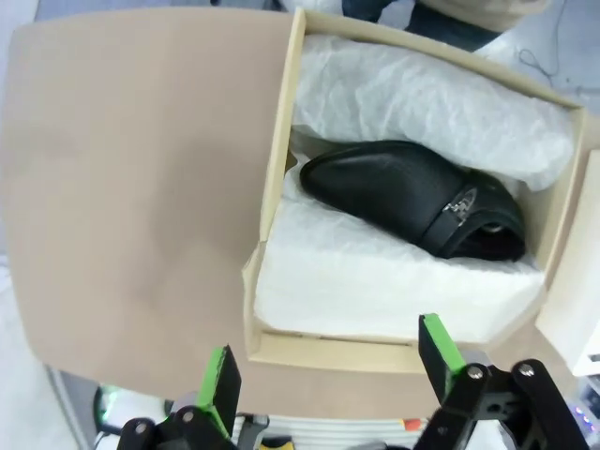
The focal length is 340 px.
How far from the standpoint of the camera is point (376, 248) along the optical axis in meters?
0.317

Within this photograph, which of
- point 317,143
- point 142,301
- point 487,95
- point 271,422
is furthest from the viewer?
point 271,422

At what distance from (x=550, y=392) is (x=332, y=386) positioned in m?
0.491

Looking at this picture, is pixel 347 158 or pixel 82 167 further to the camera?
pixel 82 167

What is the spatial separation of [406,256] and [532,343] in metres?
0.426

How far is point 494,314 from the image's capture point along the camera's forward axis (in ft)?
1.291

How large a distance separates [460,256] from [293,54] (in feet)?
0.855

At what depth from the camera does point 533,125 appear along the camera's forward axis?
0.275 metres

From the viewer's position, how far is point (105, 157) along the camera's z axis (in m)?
0.380

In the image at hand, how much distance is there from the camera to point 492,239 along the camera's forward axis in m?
0.335

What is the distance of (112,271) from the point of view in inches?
17.15

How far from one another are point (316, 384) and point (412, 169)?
0.378 metres

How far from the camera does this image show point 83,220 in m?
0.408

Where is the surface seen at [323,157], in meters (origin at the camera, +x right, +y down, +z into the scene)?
(0.017, -0.083, 0.319)

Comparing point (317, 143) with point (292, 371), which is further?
point (292, 371)

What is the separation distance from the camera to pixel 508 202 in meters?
0.310

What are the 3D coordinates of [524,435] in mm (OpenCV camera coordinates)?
(64, 56, 73)
